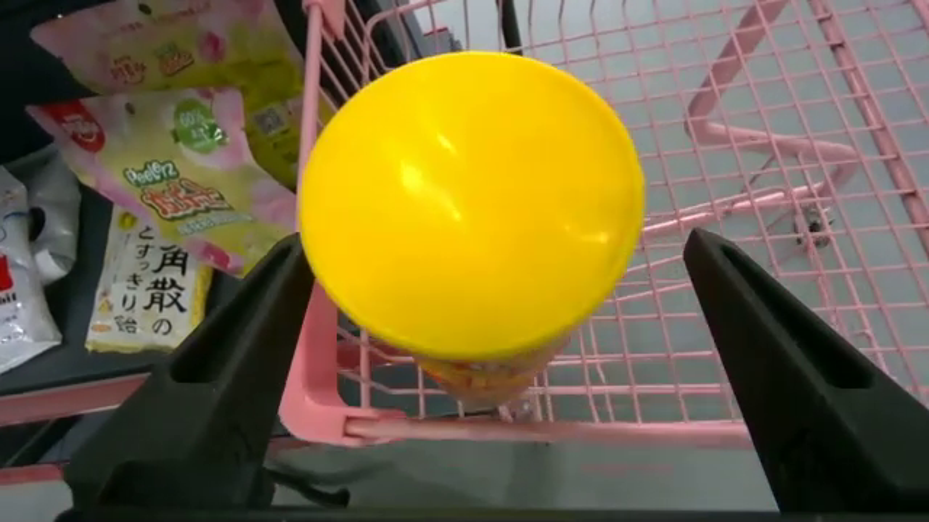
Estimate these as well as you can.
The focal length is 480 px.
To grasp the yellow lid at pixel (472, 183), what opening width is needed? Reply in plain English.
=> I'd say 6.5 cm.
